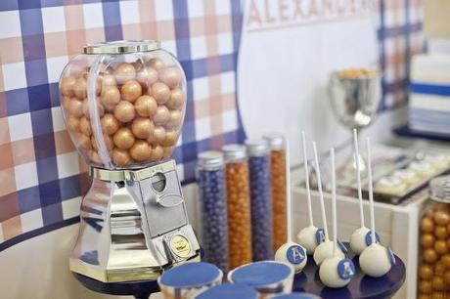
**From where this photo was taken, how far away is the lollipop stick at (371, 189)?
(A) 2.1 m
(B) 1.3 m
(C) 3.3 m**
B

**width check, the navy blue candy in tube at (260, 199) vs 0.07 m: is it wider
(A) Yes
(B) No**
B

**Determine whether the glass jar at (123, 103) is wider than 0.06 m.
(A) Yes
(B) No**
A

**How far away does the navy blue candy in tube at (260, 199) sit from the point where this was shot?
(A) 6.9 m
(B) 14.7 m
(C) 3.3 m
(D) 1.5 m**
D

